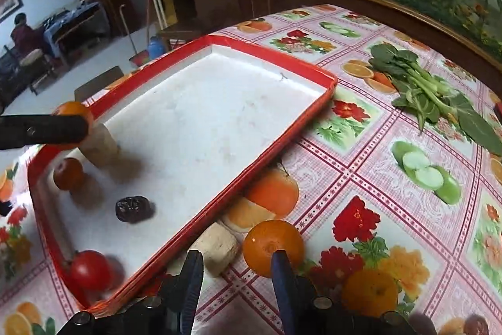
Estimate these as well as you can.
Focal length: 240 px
Prompt: If the image is read out row by row starting from the top, is the dark fruit at pixel (130, 210) reached after the tomato at pixel (91, 272)? Answer in JSON.
Response: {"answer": "no"}

Prompt: Turning the picture 90 degrees anticlockwise into portrait, which half would hold the tomato at pixel (91, 272), the bottom or top? Answer in JSON.
Response: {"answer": "bottom"}

